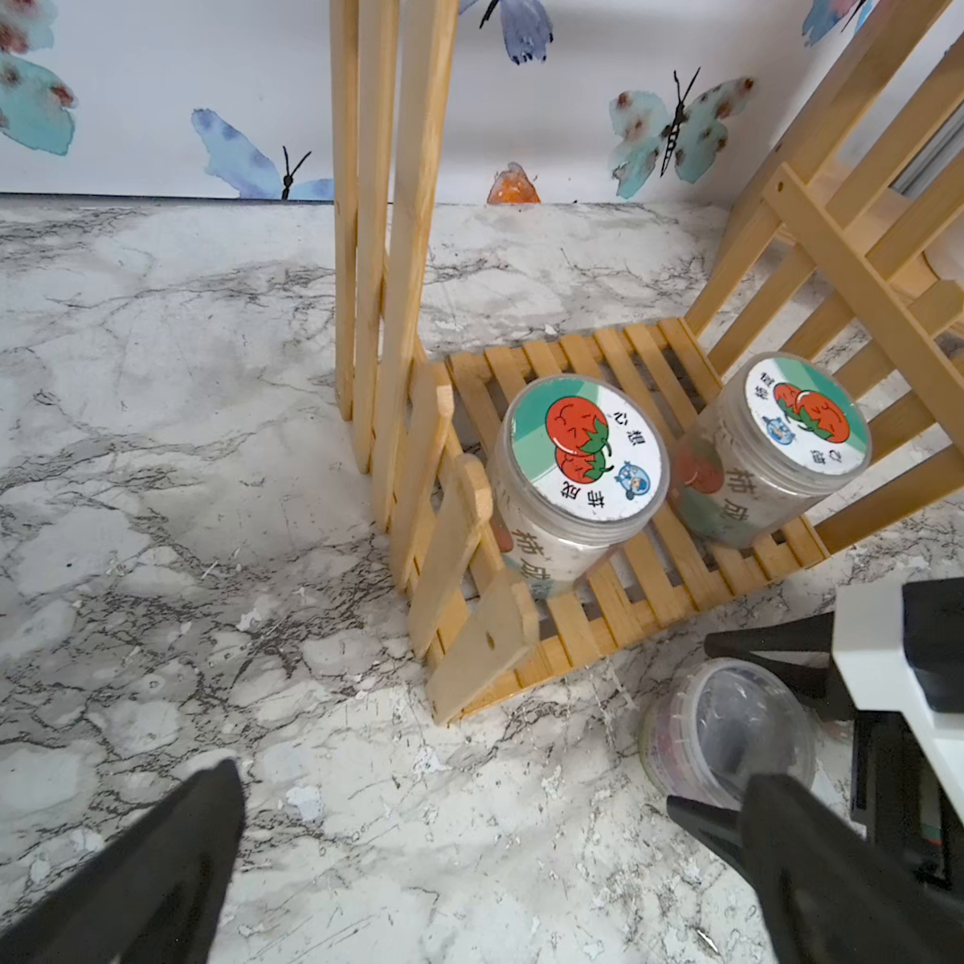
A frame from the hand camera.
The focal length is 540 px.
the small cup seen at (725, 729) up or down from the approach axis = down
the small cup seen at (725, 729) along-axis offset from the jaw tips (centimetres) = 12.0
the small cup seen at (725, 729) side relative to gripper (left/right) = right
